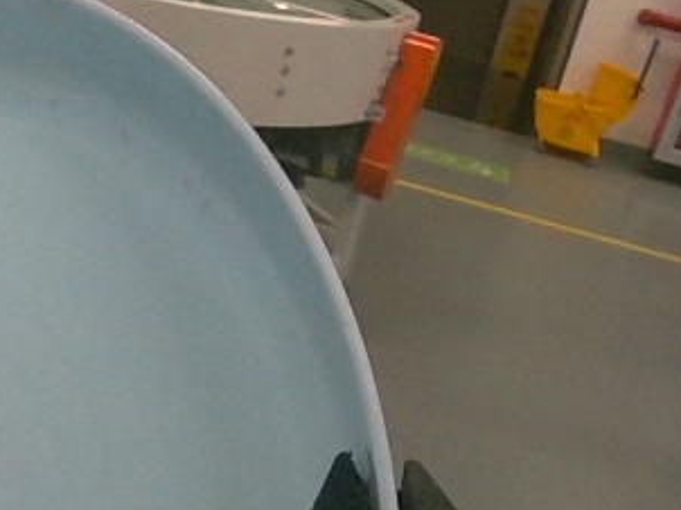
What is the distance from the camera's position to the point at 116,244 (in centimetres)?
13.0

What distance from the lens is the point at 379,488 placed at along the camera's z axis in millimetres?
88

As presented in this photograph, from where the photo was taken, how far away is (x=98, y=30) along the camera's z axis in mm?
125

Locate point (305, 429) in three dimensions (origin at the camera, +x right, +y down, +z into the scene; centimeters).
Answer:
(-0.4, 2.0, 10.3)

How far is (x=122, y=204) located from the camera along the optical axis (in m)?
0.131

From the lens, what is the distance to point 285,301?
0.107 m

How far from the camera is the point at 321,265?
4.07 inches

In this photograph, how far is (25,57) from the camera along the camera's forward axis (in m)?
0.135

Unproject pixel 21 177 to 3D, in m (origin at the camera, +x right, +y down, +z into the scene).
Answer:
(-0.049, -0.012, 0.137)

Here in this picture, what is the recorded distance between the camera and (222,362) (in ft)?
0.375

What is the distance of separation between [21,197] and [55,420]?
3.6 centimetres

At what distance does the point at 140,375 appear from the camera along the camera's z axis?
12.3 cm

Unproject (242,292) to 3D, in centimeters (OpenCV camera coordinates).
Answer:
(-1.3, 0.5, 11.4)

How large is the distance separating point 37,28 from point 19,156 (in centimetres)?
2.0
